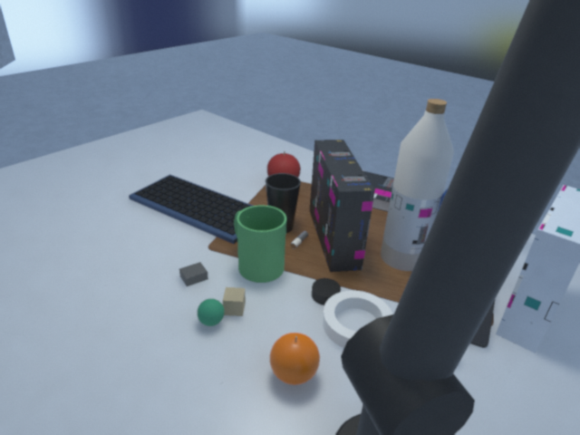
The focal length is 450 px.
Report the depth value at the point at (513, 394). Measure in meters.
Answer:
0.626 meters.
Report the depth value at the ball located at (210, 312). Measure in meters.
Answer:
0.686 meters.
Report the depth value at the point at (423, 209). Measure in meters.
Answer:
0.774 meters.
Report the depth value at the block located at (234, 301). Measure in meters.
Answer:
0.714 meters.
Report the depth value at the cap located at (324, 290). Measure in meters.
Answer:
0.764 meters.
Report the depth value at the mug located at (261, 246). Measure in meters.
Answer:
0.757 meters.
